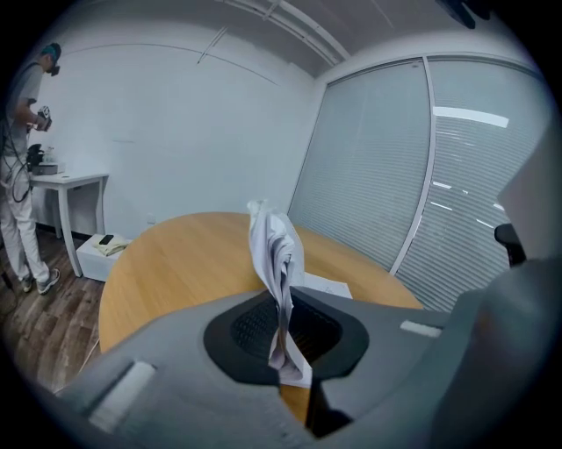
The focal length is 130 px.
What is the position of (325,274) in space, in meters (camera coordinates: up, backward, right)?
(-0.159, -0.386, 0.141)

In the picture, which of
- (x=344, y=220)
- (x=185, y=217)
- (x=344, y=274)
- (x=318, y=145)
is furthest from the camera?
(x=318, y=145)

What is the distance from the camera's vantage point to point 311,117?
128.2 centimetres

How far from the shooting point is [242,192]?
54.55 inches

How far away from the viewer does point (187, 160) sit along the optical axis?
1060 millimetres

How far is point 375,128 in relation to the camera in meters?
0.732

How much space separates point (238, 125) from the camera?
114.0cm

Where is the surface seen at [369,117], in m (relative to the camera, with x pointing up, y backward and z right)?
(0.853, -0.763, 0.709)

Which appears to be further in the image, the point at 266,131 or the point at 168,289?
the point at 266,131

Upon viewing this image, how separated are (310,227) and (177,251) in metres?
1.049

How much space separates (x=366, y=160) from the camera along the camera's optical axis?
798 mm

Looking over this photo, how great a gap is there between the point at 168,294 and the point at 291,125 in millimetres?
1743

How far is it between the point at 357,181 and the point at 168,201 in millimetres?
1700

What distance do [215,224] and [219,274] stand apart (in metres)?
0.315

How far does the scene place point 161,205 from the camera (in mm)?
1069

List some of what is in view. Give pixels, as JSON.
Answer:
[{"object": "person", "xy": [22, 175]}, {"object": "white side table", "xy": [70, 179]}]

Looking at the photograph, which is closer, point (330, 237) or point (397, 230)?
point (397, 230)

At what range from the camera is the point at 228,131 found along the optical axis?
112.6cm
